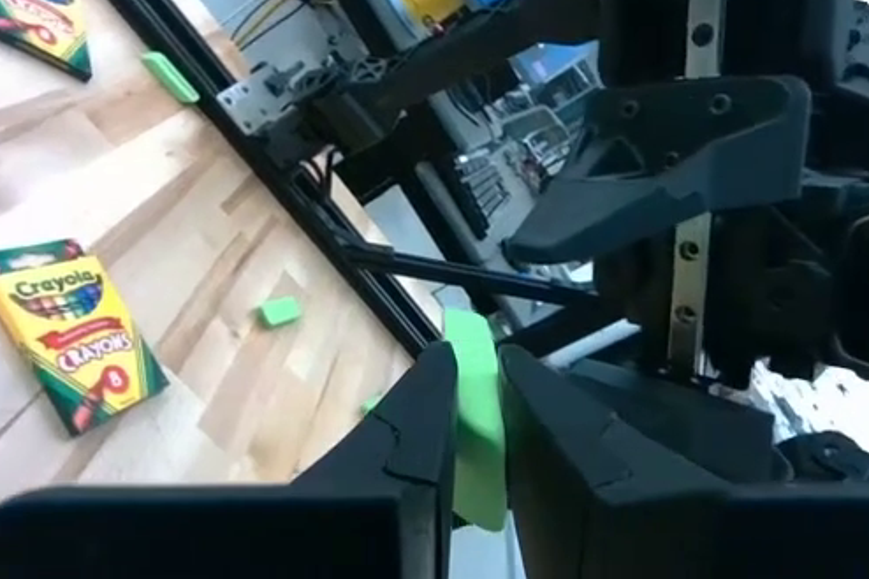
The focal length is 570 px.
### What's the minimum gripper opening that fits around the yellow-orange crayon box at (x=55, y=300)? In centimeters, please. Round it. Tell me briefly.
The yellow-orange crayon box at (x=55, y=300) measures 7 cm across.

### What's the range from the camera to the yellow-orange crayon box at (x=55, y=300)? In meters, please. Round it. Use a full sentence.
Measured from the camera, the yellow-orange crayon box at (x=55, y=300) is 0.33 m away.

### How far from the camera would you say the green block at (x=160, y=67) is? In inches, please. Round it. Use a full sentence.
In camera coordinates, the green block at (x=160, y=67) has a depth of 21 in.

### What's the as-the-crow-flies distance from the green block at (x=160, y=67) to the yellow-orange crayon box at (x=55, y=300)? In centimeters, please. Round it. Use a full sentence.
The direct distance between the green block at (x=160, y=67) and the yellow-orange crayon box at (x=55, y=300) works out to 30 cm.

